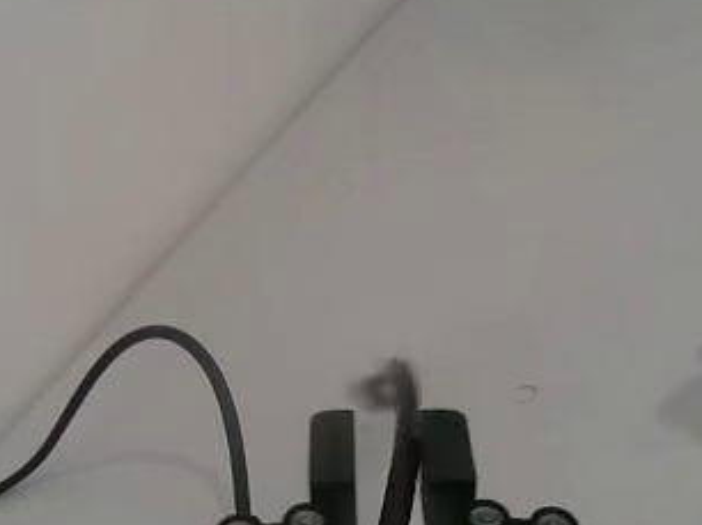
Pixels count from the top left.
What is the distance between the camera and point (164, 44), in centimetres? Approx. 52.8 centimetres
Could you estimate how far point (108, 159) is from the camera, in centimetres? Approx. 48.8 centimetres
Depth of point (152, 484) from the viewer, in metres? Approx. 0.355 metres
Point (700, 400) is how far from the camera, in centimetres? Approx. 29.3 centimetres
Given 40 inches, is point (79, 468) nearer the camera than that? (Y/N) Y
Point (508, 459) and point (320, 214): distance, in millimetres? Approx. 240 millimetres
